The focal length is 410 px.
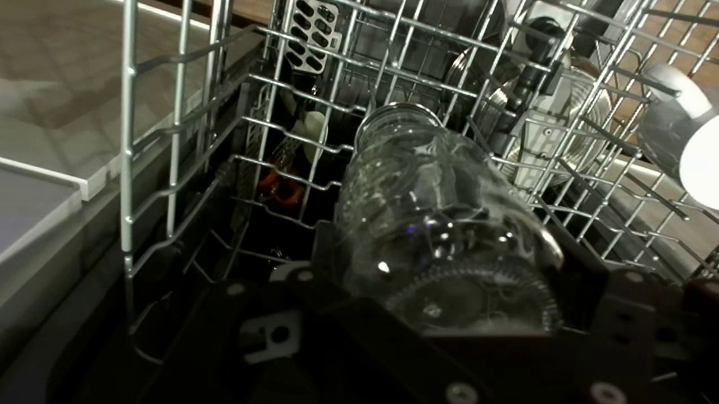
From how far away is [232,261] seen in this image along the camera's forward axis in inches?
15.06

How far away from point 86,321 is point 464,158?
258mm

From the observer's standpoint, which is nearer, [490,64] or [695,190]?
[695,190]

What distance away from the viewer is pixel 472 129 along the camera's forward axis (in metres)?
0.380

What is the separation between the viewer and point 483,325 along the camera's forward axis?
0.417ft

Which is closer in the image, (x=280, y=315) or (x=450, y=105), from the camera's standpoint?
(x=280, y=315)

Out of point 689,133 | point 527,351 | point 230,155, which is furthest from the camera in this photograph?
point 230,155

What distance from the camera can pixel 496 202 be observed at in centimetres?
13.6

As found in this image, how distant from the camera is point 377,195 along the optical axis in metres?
0.149

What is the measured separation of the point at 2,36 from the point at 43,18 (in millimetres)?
101

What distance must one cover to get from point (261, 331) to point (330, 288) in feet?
0.071

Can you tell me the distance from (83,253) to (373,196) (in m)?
0.251

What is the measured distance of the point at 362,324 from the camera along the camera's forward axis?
9.1 cm

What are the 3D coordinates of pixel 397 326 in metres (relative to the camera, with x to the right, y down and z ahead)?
(0.008, 0.027, 0.090)

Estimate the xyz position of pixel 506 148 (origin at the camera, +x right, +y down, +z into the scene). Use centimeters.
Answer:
(12.8, -4.8, 36.4)

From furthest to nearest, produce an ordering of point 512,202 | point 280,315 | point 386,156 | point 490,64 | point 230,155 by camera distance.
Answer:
point 230,155 > point 490,64 > point 386,156 > point 512,202 > point 280,315

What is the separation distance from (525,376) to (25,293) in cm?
28.1

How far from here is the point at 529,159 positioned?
42.6cm

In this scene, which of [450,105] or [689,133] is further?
[450,105]

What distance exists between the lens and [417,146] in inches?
6.77

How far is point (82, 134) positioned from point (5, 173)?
0.235 ft

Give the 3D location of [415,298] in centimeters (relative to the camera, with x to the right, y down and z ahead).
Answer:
(1.6, 2.8, 12.1)

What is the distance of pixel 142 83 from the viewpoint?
1.491 feet
